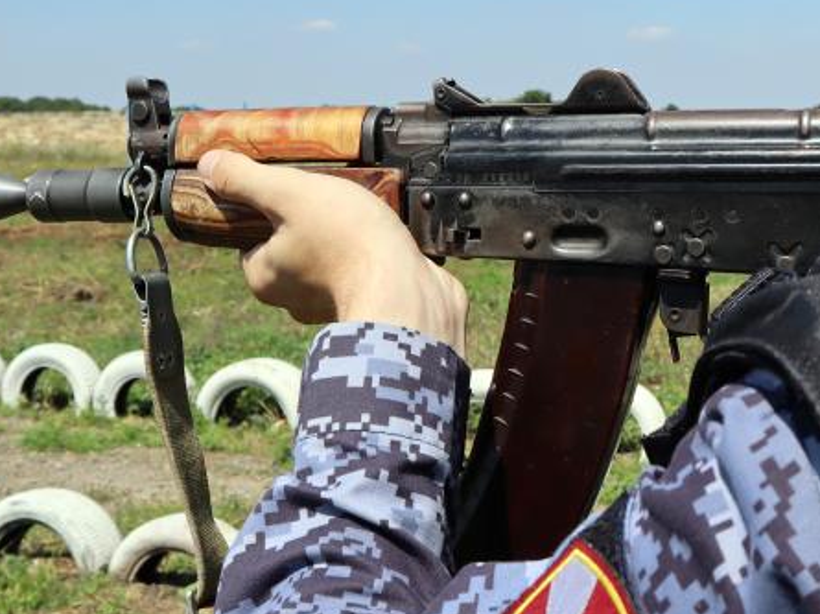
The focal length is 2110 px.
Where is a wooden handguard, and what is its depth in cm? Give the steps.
Location: (244, 220)
Edge pixels: (166, 220), (402, 181)
Apparent span = sqrt((402 - 166)^2 + (220 - 181)^2) = 239 px
True span ≈ 11.6 cm
Distance from the camera = focal length * true span / apparent span = 2110 * 11.6 / 239 = 102.4 cm
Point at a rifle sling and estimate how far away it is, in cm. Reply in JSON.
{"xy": [181, 443], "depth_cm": 102.2}
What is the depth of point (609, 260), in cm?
98.7
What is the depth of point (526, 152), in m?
0.996
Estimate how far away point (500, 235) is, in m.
1.007
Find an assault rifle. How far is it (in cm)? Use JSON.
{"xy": [559, 233], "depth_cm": 99.6}
